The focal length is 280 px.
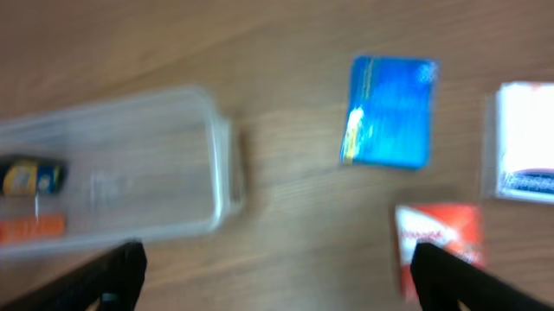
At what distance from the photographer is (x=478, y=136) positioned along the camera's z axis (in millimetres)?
295

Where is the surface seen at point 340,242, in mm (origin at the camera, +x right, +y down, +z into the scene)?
(72, 96, 307)

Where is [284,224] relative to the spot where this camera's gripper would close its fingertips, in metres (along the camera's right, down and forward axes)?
(0.011, 0.045, 0.226)

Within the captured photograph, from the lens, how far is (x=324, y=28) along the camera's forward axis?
0.345 m

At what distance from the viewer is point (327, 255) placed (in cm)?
30.7

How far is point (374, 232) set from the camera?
30.1cm

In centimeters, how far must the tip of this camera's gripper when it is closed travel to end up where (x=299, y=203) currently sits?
22.9

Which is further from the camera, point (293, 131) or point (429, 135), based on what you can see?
point (293, 131)

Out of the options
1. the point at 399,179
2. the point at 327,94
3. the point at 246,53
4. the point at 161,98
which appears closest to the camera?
the point at 161,98

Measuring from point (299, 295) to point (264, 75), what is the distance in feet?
0.853

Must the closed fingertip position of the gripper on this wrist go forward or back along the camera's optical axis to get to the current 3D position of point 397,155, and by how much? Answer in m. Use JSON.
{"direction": "forward", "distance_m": 0.184}

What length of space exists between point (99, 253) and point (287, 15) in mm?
390

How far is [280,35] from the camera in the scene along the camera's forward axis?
1.162ft

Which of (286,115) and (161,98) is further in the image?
(286,115)

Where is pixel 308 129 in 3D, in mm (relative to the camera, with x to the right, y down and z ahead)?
(40, -30, 331)

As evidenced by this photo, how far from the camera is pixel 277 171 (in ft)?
1.084

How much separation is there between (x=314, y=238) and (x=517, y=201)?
208 millimetres

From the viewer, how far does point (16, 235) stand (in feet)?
0.998

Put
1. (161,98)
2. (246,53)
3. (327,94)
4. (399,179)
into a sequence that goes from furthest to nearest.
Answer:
(246,53), (327,94), (399,179), (161,98)

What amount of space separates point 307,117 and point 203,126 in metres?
0.130

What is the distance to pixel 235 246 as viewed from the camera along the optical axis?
327 millimetres

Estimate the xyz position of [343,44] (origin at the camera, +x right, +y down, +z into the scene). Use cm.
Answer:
(8.3, -13.3, 33.8)

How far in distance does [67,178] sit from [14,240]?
9.9 centimetres

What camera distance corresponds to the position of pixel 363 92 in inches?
11.57

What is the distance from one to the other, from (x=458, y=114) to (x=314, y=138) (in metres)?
0.157

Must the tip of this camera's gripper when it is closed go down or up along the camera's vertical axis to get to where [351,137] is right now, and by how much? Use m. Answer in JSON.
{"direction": "up", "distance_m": 0.052}
